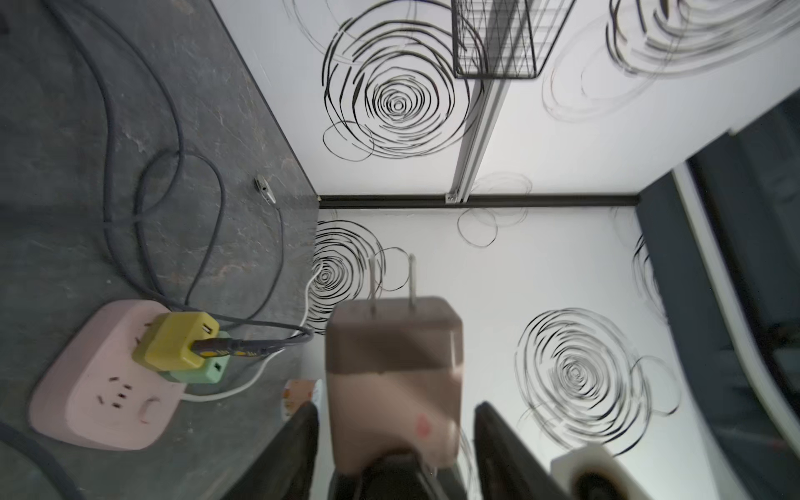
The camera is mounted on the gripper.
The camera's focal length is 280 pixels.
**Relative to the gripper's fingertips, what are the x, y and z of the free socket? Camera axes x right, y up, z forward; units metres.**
-0.210, -0.046, 0.114

